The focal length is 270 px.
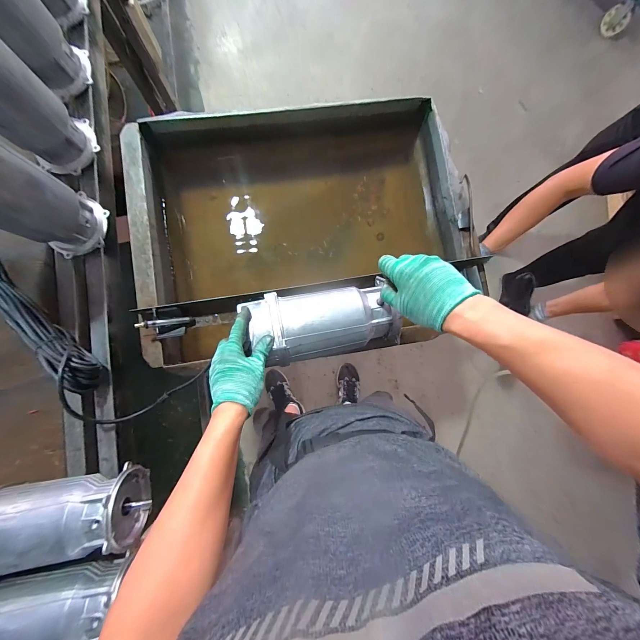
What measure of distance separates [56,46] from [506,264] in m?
1.82

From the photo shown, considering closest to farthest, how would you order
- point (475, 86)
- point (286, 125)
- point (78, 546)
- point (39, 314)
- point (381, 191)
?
point (78, 546), point (39, 314), point (286, 125), point (381, 191), point (475, 86)

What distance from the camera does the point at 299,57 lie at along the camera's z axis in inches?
62.90

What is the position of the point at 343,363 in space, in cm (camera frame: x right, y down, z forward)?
(12.2, 22.0, 139.4)

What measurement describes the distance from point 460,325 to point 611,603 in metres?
0.23

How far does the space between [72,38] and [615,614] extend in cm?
119.0

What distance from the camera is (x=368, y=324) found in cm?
50.0

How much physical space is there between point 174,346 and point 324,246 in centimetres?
48.4

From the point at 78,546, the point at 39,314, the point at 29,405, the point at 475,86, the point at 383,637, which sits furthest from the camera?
the point at 475,86

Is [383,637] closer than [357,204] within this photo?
Yes

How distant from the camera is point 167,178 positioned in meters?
0.71

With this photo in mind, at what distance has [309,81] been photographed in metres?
1.60

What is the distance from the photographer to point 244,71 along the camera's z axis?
1.56 metres

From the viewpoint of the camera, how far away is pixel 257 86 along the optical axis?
1552 millimetres

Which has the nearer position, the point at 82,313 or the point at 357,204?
the point at 82,313

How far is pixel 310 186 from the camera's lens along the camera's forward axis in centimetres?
82.0

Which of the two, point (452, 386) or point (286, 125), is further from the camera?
point (452, 386)

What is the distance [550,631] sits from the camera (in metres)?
0.14

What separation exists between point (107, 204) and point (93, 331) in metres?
0.29

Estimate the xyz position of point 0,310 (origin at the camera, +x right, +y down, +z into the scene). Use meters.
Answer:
(-0.596, -0.018, 0.512)

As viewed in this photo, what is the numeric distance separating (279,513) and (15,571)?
50.1cm

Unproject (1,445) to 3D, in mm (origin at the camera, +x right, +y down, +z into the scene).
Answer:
(-707, 279, 610)

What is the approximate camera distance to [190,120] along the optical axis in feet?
2.20
